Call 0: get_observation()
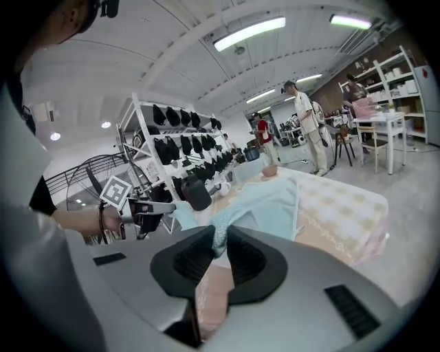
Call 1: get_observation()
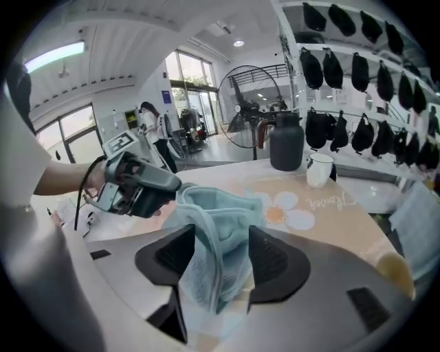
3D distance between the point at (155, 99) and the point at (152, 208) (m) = 3.6
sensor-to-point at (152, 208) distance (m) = 0.2
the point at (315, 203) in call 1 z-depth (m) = 0.2
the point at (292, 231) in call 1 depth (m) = 0.2
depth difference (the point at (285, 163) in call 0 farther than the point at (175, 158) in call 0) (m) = 1.7
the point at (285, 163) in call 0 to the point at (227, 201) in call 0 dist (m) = 2.9
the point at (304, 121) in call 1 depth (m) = 0.6
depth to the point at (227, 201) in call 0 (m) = 0.6
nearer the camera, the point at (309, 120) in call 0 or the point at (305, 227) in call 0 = point at (305, 227) in call 0
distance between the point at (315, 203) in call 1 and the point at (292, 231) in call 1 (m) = 0.1
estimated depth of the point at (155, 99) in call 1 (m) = 2.3
